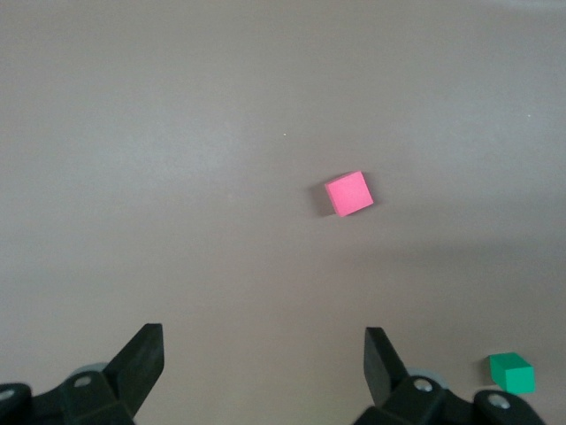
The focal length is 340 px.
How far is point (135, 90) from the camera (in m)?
0.614
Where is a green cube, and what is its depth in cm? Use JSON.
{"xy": [511, 372], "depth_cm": 60.8}
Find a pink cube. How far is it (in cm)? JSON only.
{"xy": [348, 192], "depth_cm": 56.8}
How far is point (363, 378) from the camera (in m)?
0.669
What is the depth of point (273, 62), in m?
0.601
